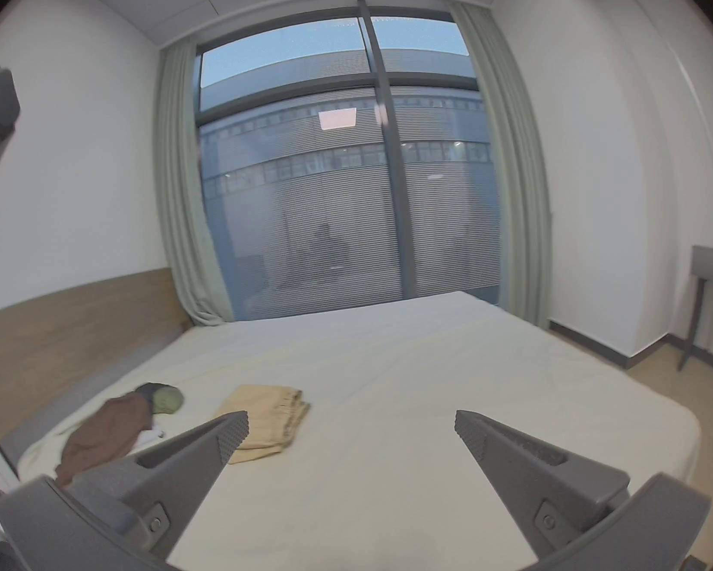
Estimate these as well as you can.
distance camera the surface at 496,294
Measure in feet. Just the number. 4.9
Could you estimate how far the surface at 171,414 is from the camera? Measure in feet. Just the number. 1.7
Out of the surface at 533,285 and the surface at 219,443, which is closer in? surface at 219,443
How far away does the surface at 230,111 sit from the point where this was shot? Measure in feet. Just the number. 4.2
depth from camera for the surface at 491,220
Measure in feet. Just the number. 4.8
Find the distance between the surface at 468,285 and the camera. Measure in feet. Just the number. 4.9
